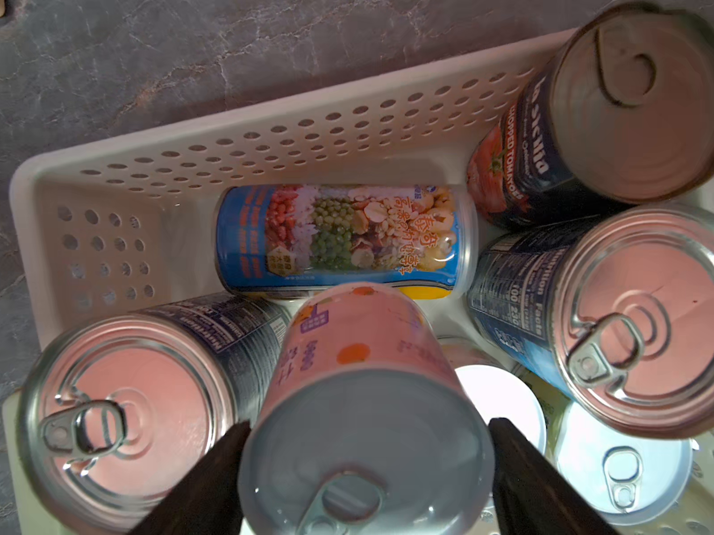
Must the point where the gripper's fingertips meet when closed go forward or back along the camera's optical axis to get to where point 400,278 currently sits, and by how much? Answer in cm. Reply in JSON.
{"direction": "forward", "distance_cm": 7.1}

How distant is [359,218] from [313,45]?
0.151m

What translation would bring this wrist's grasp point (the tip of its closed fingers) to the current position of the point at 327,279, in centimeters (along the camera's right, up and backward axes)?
(-2.0, 4.4, -7.3)

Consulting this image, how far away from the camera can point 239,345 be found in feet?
0.459

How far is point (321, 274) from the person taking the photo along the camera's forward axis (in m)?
0.167

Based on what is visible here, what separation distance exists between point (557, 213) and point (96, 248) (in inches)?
10.19

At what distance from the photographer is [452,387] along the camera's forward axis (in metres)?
0.076

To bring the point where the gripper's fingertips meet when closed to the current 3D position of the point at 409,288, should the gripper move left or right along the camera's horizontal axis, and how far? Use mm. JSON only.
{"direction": "right", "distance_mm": 26}

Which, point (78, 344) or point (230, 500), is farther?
point (78, 344)

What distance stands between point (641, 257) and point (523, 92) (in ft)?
0.293

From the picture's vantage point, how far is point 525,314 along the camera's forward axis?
0.133 metres

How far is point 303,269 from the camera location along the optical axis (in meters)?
0.167

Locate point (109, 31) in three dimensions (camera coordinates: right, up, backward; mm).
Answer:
(-188, 168, -234)

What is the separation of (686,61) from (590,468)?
186mm

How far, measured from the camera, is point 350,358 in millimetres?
81

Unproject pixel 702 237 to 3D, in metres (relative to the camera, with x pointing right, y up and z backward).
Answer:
(0.133, 0.011, -0.110)

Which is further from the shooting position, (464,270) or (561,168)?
(464,270)

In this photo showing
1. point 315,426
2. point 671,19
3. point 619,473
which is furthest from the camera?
point 619,473

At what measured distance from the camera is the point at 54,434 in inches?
4.82

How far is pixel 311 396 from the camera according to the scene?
0.077 meters

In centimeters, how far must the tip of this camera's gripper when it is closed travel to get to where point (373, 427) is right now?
2.2

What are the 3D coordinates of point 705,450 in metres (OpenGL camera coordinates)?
(0.194, -0.095, -0.160)

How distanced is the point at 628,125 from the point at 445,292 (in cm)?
10.4

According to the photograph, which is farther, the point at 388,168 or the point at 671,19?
the point at 388,168

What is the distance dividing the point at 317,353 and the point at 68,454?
0.382 feet

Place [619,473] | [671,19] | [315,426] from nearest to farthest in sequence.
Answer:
[315,426] < [671,19] < [619,473]

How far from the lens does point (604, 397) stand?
116mm
